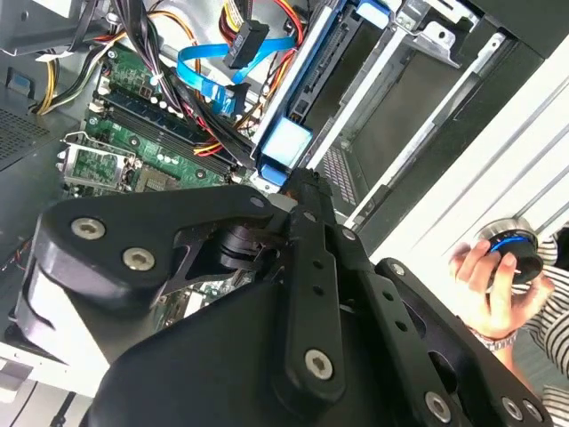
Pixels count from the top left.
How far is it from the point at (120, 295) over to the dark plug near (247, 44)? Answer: Around 0.140 metres, point to point.
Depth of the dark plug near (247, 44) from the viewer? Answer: The camera is 0.167 metres from the dark plug near (247, 44).
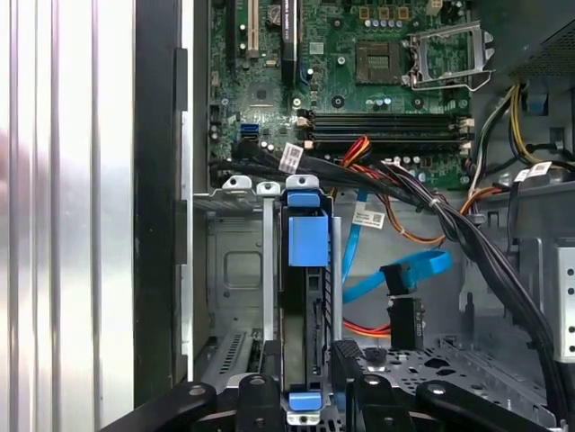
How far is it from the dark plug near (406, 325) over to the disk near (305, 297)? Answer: Around 0.053 metres, point to point.
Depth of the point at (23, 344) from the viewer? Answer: The camera is 0.341 metres from the point at (23, 344).
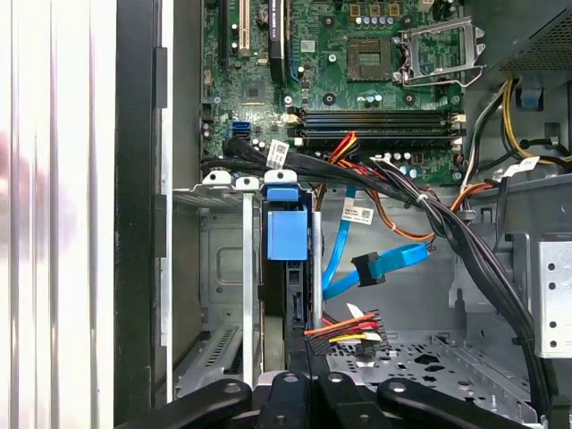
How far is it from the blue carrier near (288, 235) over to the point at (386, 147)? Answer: Around 0.180 metres, point to point.
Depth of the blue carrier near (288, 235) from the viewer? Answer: The camera is 0.190 metres from the blue carrier near (288, 235).
